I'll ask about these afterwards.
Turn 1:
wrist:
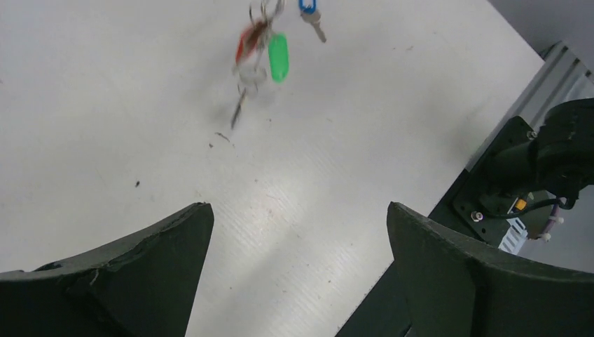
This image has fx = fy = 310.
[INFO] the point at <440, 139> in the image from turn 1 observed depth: 40.4 cm
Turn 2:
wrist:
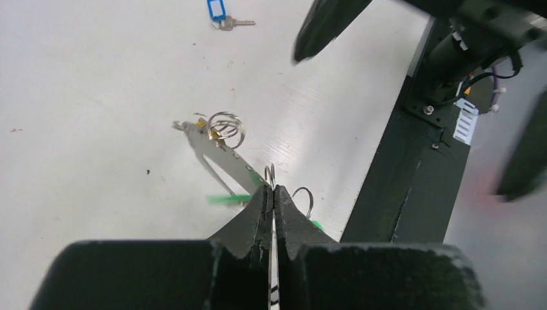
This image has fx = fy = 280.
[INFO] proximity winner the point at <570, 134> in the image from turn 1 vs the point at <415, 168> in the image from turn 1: the point at <570, 134> in the image from turn 1
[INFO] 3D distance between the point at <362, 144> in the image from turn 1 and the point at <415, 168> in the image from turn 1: 7.7 cm
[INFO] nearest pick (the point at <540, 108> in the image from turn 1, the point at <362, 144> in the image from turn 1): the point at <362, 144> in the image from turn 1
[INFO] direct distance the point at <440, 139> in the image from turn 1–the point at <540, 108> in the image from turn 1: 20.3 cm
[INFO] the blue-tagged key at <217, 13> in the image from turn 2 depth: 40.8 cm
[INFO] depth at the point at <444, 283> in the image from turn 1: 8.9 cm
